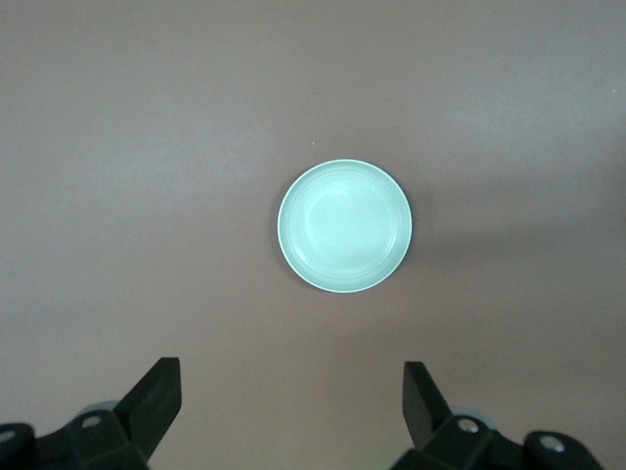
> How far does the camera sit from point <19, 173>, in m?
0.538 meters
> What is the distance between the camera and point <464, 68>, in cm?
49.7 centimeters
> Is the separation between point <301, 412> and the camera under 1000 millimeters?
yes
